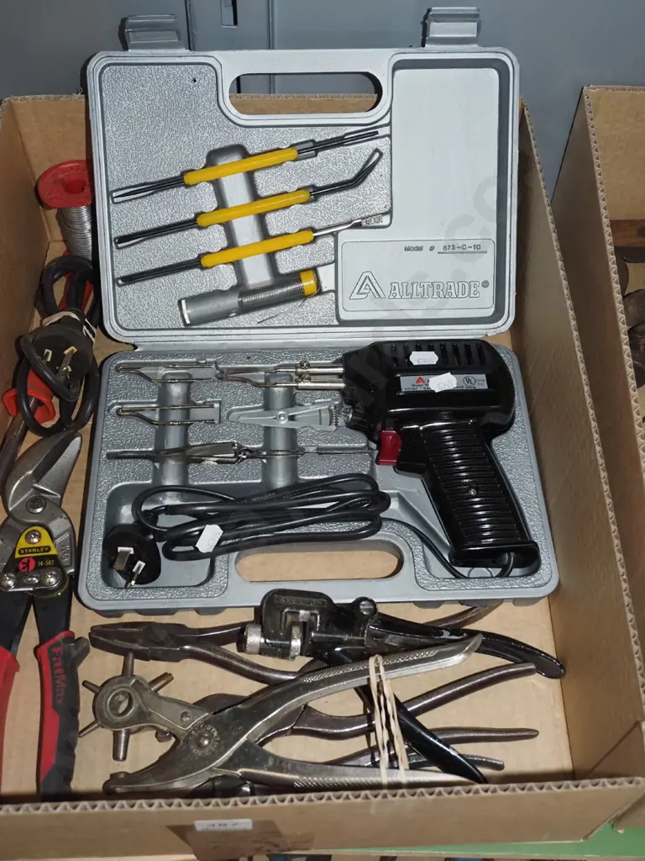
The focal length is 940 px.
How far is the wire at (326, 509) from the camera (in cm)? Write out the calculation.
Edges: (132, 514), (422, 531)
Actual size ≈ 17.1 cm
Size in the image = √((422 − 132)² + (531 − 514)²) = 290 px
Distance from the camera = focal length × actual size ÷ size in the image = 940 × 17.1 ÷ 290 = 55.4 cm
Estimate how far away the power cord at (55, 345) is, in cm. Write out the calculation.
Edges: (56, 257), (55, 433)
Actual size ≈ 12.4 cm
Size in the image = √((56 − 55)² + (433 − 257)²) = 176 px
Distance from the camera = focal length × actual size ÷ size in the image = 940 × 12.4 ÷ 176 = 66.2 cm
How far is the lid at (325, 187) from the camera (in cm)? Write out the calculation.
Edges: (92, 176), (518, 176)
Actual size ≈ 28.0 cm
Size in the image = 518 − 92 = 426 px
Distance from the camera = focal length × actual size ÷ size in the image = 940 × 28.0 ÷ 426 = 61.8 cm
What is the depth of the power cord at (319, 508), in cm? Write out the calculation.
Edges: (136, 520), (432, 540)
Actual size ≈ 17.5 cm
Size in the image = √((432 − 136)² + (540 − 520)²) = 297 px
Distance from the camera = focal length × actual size ÷ size in the image = 940 × 17.5 ÷ 297 = 55.4 cm
